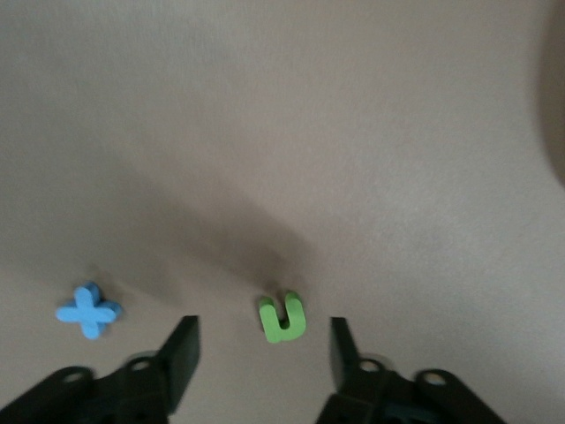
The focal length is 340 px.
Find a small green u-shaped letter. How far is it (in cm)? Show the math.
Location: (287, 330)
Edge pixels: (261, 322), (304, 313)
Span in the image = √((304 − 261)² + (322 − 313)²) = 44 px
Actual span ≈ 2.3 cm
Distance = focal length × actual span / span in the image = 340 × 2.3 / 44 = 17.8 cm
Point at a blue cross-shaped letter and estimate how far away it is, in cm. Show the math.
Location: (86, 311)
Edge pixels: (75, 300), (105, 326)
Span in the image = √((105 − 75)² + (326 − 300)²) = 40 px
Actual span ≈ 2.1 cm
Distance = focal length × actual span / span in the image = 340 × 2.1 / 40 = 17.9 cm
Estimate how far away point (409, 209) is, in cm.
18.1
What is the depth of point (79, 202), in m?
0.171
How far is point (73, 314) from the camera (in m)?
0.177
